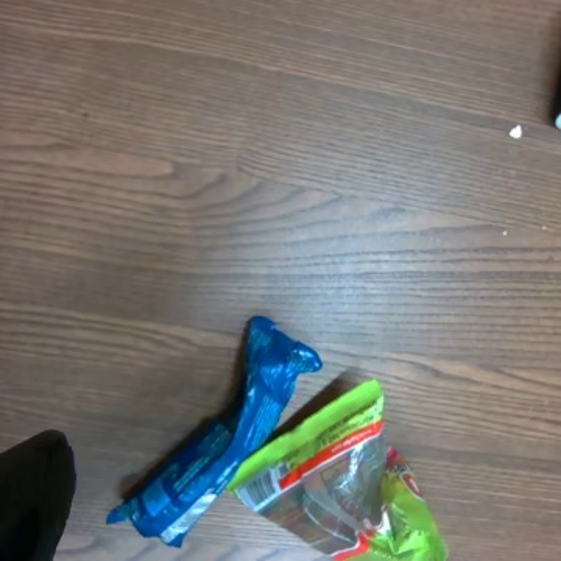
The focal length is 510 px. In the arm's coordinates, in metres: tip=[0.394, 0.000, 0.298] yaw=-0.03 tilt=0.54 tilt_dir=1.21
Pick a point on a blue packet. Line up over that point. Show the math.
Blue packet: at (169, 504)
Going straight down, the gripper lands at: (258, 346)
Gap right in the picture ≈ -0.059 m
Gap up in the picture ≈ -0.106 m
Picture right, in the arm's axes = (cos(yaw), sin(yaw)) = (cos(-0.03), sin(-0.03)) = (1.000, -0.030)
Picture up, in the arm's axes = (-sin(yaw), cos(yaw)) = (0.030, 1.000)
Move = gap right * picture right + gap up * picture up = -0.059 * (1.000, -0.030) + (-0.106) * (0.030, 1.000) = (-0.062, -0.104) m
New position = tip + move = (0.394, 0.000) + (-0.062, -0.104) = (0.332, -0.104) m
Distance to move = sqrt((-0.062)^2 + (-0.104)^2) = 0.121 m
Lined up before the move (within 0.02 m)? 0.121 >= 0.02, so no
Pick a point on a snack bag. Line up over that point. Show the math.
Snack bag: at (324, 482)
Going straight down, the gripper lands at: (258, 346)
Gap right in the picture ≈ 0.046 m
Gap up in the picture ≈ -0.090 m
Picture right, in the arm's axes = (cos(yaw), sin(yaw)) = (cos(-0.03), sin(-0.03)) = (1.000, -0.030)
Picture up, in the arm's axes = (-sin(yaw), cos(yaw)) = (0.030, 1.000)
Move = gap right * picture right + gap up * picture up = 0.046 * (1.000, -0.030) + (-0.090) * (0.030, 1.000) = (0.043, -0.091) m
New position = tip + move = (0.394, 0.000) + (0.043, -0.091) = (0.437, -0.091) m
Distance to move = sqrt(0.043^2 + (-0.091)^2) = 0.101 m
Lined up before the move (within 0.02 m)? 0.101 >= 0.02, so no
